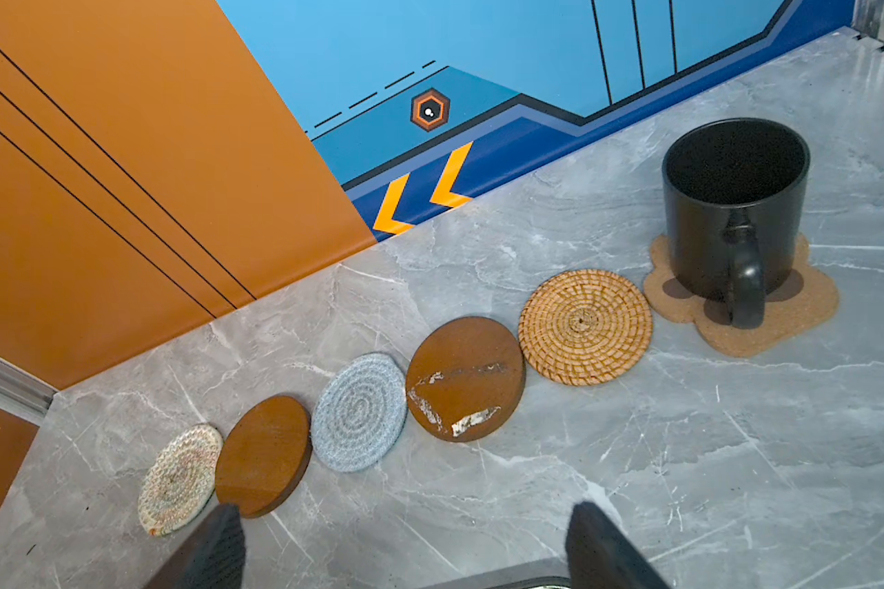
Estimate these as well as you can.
Q: Looking at this photo, what's the depth of the black mug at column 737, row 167 (cm)?
A: 34.0 cm.
Q: do i go right to grab the rattan coaster at column 586, row 322? Answer yes or no.
A: Yes.
Q: The black mug, left of the hand or right of it?
A: Right.
Q: Project the fingertip-to-rattan coaster at column 586, row 322 vector onto the approach axis: how long is it (cm)?
A: 26.4 cm.
